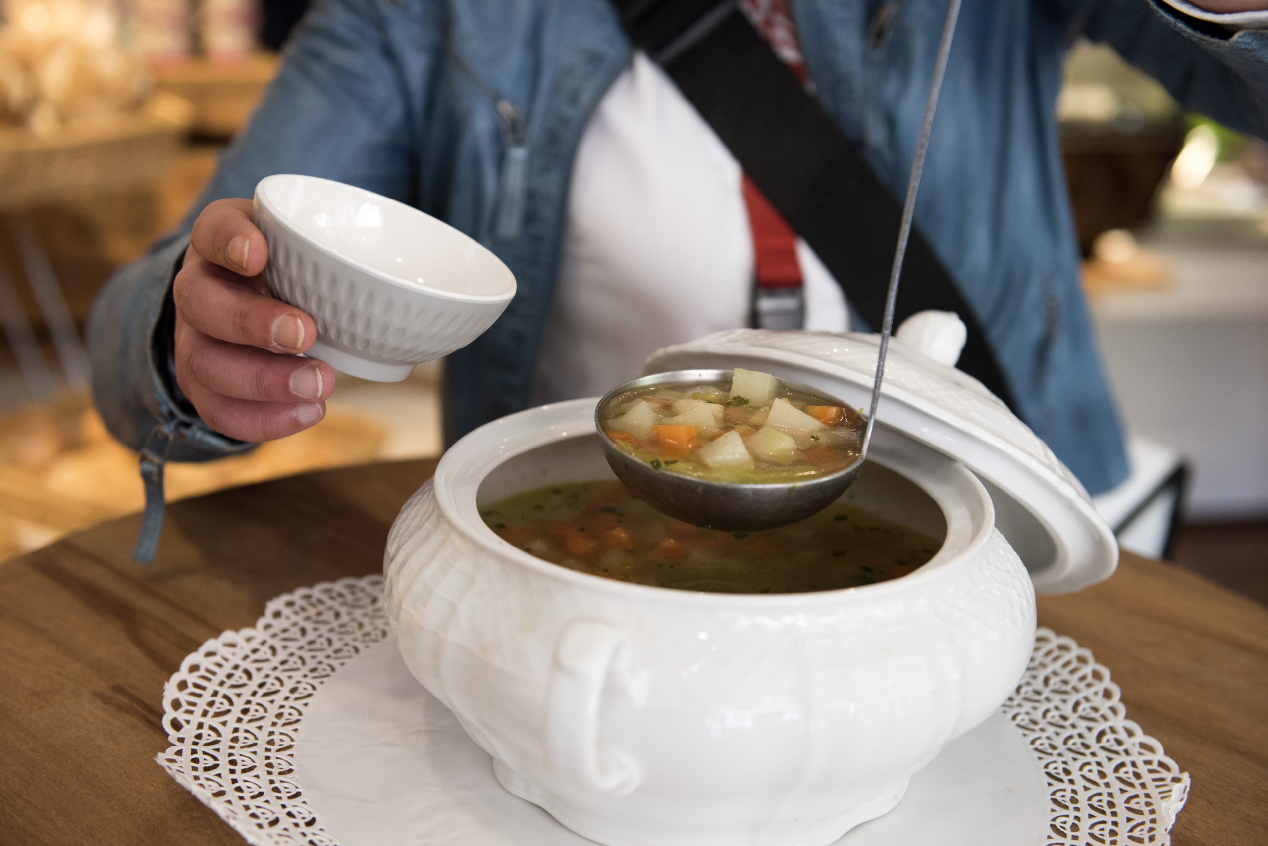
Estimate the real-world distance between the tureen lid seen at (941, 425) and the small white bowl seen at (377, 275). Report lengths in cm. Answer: 22.7 centimetres
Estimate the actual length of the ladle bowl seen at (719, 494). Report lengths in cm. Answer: I'd guess 9.1 centimetres.
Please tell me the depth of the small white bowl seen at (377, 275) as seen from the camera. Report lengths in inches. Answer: Depth: 23.4 inches.
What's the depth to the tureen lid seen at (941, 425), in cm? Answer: Depth: 59.2 centimetres.
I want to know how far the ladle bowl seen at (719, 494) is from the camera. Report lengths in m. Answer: Somewhere near 0.571 metres.
